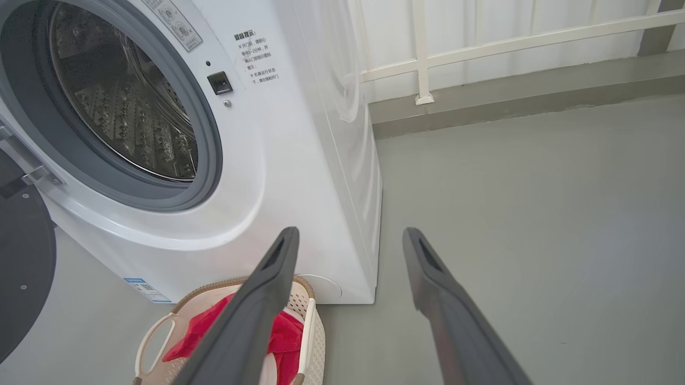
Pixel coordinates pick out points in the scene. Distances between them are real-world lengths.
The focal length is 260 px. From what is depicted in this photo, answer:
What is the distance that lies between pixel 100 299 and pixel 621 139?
1555mm

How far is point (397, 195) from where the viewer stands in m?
0.766

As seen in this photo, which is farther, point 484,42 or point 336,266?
point 484,42

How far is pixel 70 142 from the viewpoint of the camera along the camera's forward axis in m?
0.412

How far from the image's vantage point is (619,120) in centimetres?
75.3

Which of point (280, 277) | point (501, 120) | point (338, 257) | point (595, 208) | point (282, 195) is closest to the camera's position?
point (280, 277)

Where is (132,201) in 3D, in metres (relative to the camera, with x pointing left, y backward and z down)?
(0.353, -0.440, 0.017)

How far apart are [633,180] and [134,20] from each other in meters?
0.950

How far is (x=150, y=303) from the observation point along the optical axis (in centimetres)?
69.0

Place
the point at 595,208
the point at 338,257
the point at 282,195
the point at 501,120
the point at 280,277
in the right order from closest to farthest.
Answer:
1. the point at 280,277
2. the point at 282,195
3. the point at 338,257
4. the point at 595,208
5. the point at 501,120

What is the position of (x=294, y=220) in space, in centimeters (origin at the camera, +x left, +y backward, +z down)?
(6.7, -38.3, 4.2)

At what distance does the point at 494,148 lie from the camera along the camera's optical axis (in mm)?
813

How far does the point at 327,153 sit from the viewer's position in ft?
1.047

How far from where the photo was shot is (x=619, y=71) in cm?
87.0

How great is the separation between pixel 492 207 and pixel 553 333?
0.982 feet

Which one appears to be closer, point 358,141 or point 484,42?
point 358,141

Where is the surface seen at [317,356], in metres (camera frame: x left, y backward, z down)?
(0.035, -0.398, 0.253)

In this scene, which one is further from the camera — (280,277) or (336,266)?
(336,266)

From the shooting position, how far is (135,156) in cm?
50.5

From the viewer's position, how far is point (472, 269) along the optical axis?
520 millimetres

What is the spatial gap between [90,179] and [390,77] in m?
1.008

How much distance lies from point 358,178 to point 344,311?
272 mm

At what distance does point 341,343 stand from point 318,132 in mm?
388
